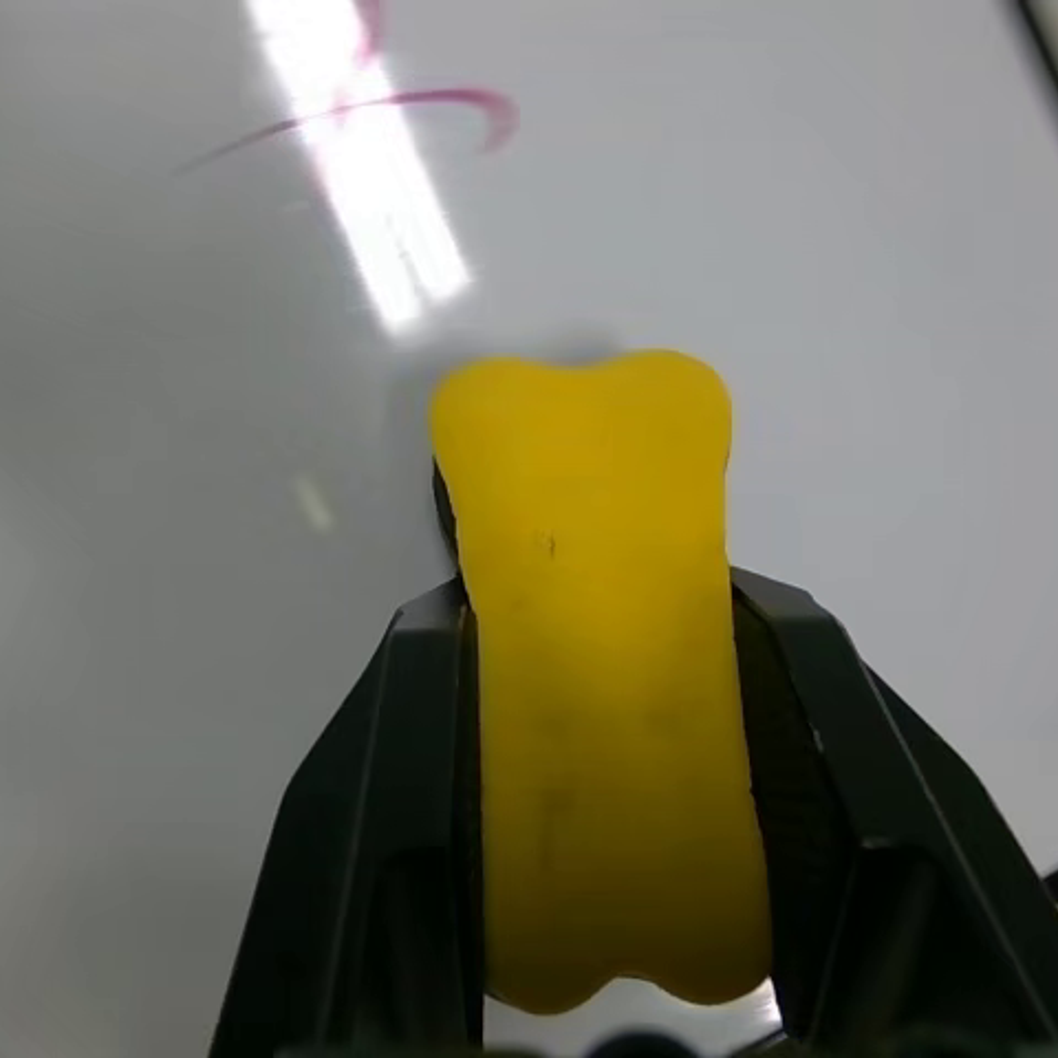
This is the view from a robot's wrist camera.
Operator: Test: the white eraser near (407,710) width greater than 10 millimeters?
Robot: I don't see the white eraser anywhere in the frame.
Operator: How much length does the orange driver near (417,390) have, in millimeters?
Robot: I don't see any orange driver in this image.
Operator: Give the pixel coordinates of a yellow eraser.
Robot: (585,463)
